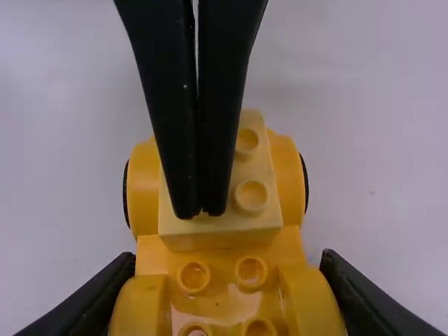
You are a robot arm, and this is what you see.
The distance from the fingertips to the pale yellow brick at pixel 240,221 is 0.03 metres.
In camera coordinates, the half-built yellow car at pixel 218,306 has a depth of 0.08 metres.
